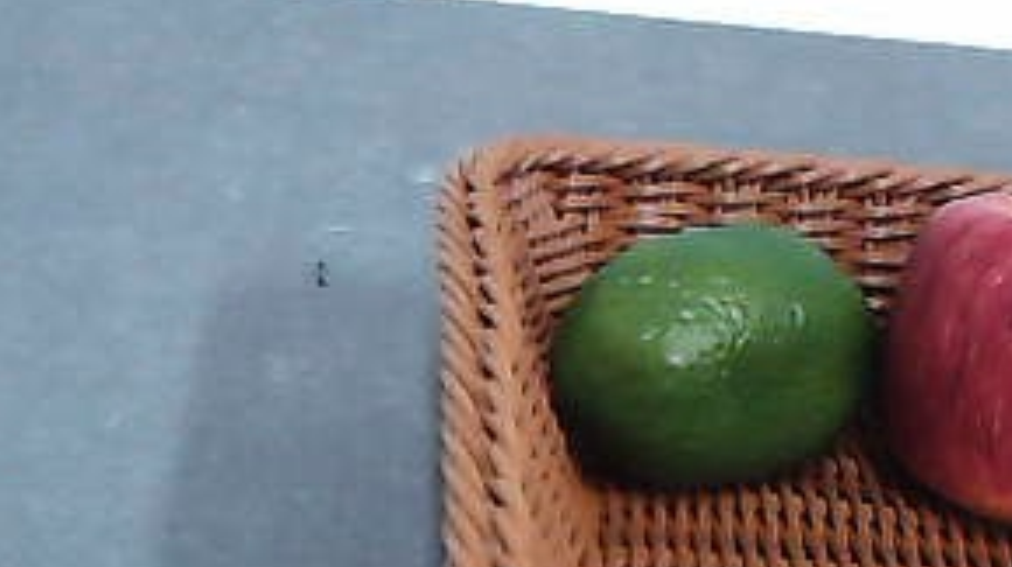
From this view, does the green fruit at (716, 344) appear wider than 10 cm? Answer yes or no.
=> no
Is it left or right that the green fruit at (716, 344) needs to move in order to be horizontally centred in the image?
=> left
